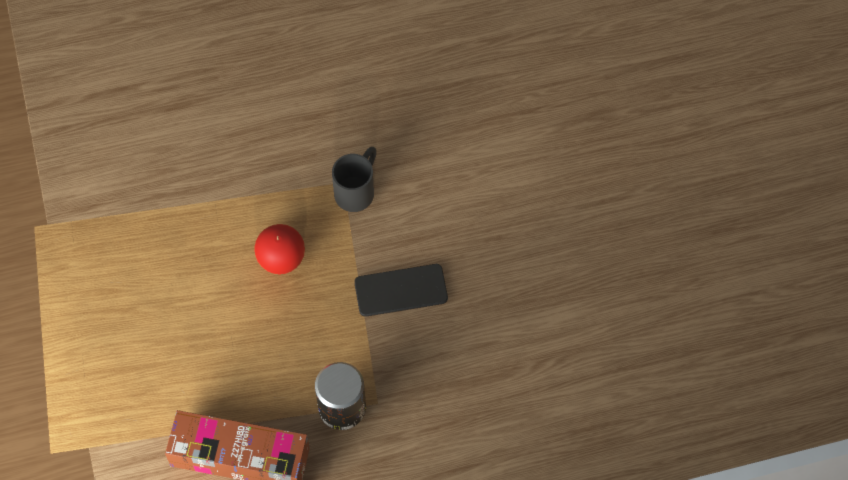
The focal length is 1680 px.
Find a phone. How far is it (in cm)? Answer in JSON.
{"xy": [400, 290], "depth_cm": 270.2}
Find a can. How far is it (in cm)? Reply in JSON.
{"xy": [340, 395], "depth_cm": 252.0}
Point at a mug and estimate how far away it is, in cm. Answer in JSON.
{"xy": [354, 180], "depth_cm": 278.9}
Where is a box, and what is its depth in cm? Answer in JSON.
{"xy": [235, 448], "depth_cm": 253.0}
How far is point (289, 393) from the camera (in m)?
2.64
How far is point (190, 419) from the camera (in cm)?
254.9
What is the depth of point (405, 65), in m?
2.89
